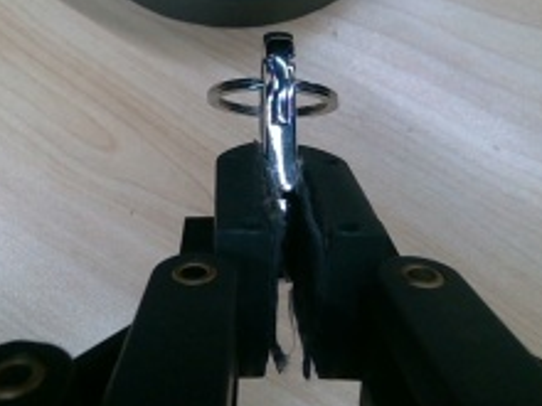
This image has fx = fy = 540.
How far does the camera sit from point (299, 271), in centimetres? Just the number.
9.1
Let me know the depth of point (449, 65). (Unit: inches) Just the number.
8.0
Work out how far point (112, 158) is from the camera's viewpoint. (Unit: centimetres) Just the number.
19.2
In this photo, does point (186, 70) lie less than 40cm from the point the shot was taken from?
yep
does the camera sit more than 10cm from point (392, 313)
nope
